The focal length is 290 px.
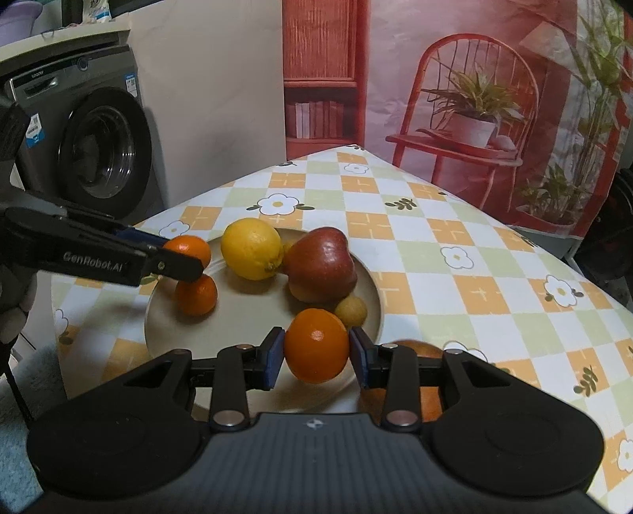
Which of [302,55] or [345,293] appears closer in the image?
[345,293]

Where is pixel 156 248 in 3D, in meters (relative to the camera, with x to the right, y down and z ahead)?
(-0.097, -0.007, 0.163)

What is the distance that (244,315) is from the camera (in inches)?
9.52

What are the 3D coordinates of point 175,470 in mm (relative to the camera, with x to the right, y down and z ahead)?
(-24, 37, 37)

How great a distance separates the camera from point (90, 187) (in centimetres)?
77.6

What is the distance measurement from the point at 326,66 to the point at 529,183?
72.9 cm

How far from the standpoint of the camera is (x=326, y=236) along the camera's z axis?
0.23m

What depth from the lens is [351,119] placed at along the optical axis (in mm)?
697

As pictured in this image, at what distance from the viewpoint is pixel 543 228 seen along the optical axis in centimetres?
85.9

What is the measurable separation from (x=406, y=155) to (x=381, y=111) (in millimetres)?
150

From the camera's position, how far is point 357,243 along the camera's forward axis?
325mm

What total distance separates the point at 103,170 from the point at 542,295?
1.29 meters

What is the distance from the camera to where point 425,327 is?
240 mm

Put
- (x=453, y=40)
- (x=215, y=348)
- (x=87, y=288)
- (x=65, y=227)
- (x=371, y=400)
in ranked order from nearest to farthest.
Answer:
(x=65, y=227), (x=371, y=400), (x=215, y=348), (x=87, y=288), (x=453, y=40)

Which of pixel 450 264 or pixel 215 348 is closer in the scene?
pixel 215 348

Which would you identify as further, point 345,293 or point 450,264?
point 450,264

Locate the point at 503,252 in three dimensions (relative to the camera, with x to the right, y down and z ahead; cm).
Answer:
(24.1, -1.0, 32.3)

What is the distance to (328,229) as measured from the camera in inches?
9.37

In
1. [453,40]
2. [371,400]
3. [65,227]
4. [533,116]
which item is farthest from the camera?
[533,116]

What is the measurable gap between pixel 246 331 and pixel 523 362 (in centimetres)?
24.8

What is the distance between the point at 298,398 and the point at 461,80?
0.80 m

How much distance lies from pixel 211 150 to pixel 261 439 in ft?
4.00

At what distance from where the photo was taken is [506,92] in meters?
0.59
